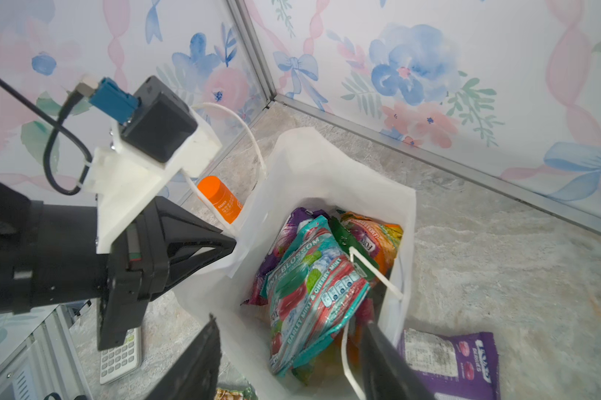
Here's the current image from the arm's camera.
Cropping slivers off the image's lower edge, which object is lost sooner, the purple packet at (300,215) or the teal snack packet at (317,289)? the teal snack packet
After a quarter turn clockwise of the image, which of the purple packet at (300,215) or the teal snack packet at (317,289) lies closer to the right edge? the purple packet
